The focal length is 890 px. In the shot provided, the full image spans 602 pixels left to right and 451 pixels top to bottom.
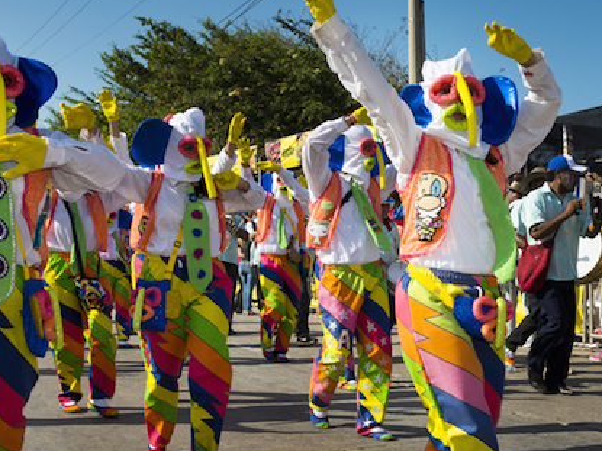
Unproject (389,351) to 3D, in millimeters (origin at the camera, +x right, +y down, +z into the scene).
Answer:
(610, 868, 6028)

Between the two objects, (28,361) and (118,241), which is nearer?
(28,361)

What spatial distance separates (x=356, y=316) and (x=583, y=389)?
2.76m

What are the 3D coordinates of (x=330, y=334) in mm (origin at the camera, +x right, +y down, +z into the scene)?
(205, 758, 6139)

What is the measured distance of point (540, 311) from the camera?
7.55 metres

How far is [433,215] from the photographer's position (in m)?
3.40

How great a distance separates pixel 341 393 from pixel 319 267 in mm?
1704

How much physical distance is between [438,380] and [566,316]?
4474 millimetres

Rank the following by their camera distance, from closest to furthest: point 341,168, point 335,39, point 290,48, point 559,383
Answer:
point 335,39, point 341,168, point 559,383, point 290,48

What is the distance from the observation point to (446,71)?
3.55 meters

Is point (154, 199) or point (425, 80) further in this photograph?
point (154, 199)

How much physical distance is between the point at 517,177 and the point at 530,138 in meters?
7.74

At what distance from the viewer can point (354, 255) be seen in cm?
609

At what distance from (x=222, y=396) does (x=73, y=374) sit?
8.61ft

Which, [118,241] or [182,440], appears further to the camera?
[118,241]

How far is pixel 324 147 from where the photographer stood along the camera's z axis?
6.21 m

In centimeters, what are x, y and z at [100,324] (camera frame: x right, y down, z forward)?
(-149, 75, 680)

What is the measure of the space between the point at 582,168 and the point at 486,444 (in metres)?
4.96

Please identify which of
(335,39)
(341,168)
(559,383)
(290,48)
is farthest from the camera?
(290,48)

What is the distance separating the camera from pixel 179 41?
1055 inches

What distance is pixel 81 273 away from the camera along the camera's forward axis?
274 inches

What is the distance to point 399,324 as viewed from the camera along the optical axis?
3.53m

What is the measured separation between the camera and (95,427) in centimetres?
642
